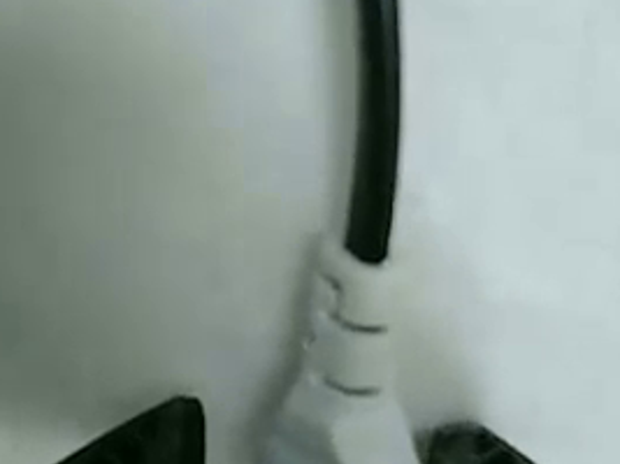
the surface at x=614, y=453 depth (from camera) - 13.2 centimeters
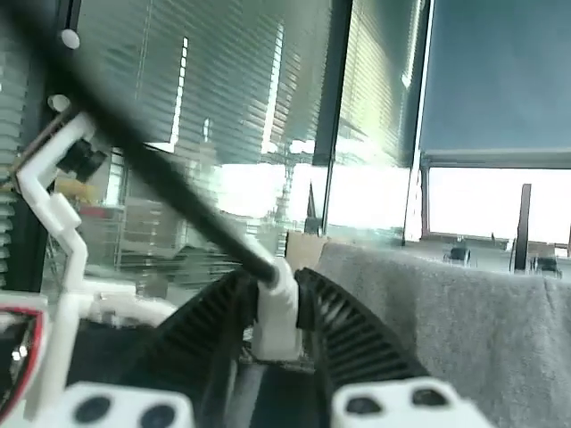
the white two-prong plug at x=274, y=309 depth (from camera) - 11.6 centimeters
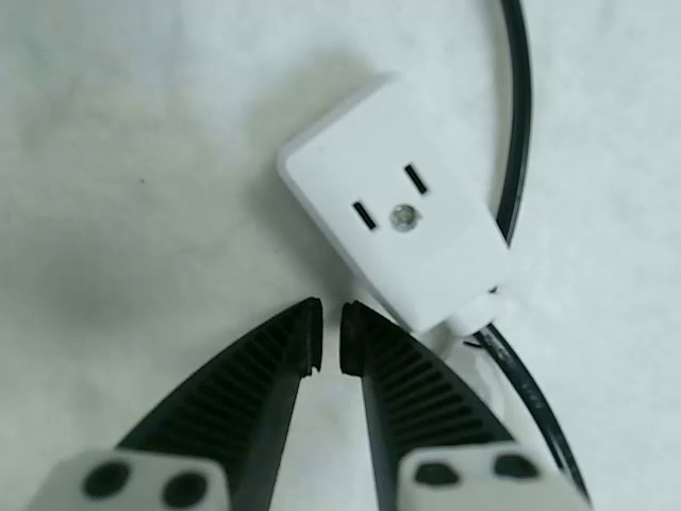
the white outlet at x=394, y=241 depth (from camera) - 11.1 centimeters
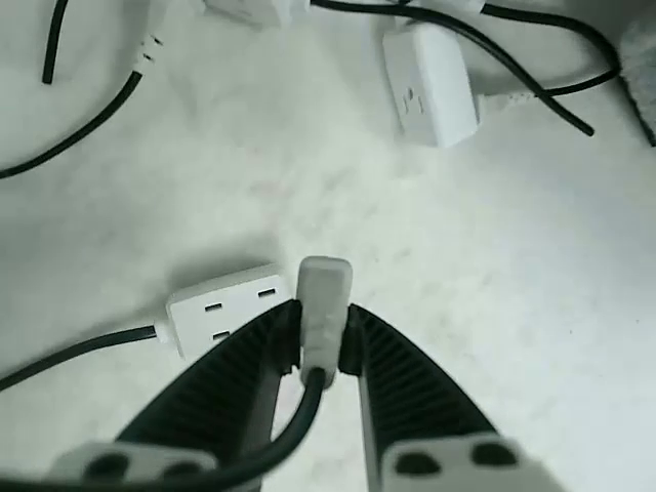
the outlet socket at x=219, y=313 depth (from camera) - 19.6 centimeters
